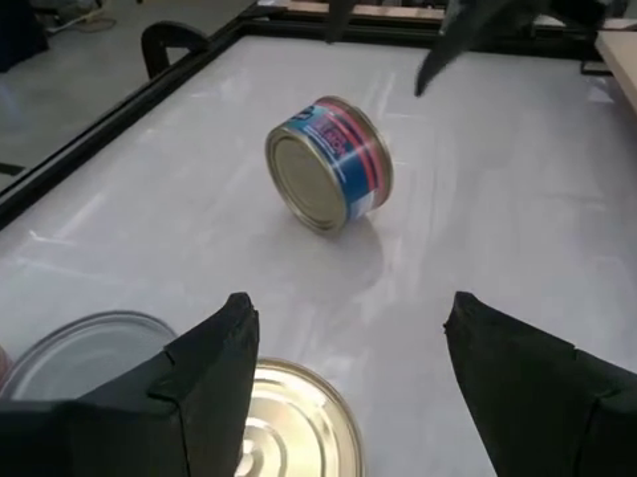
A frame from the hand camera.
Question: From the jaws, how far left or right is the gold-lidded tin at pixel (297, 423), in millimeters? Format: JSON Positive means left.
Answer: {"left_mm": 16}

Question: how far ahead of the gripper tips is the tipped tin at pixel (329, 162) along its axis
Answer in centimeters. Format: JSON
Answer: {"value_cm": 15.5}

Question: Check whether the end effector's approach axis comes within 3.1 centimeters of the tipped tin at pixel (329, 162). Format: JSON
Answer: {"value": true}

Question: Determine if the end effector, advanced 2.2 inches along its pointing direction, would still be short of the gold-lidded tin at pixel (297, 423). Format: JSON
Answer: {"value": false}

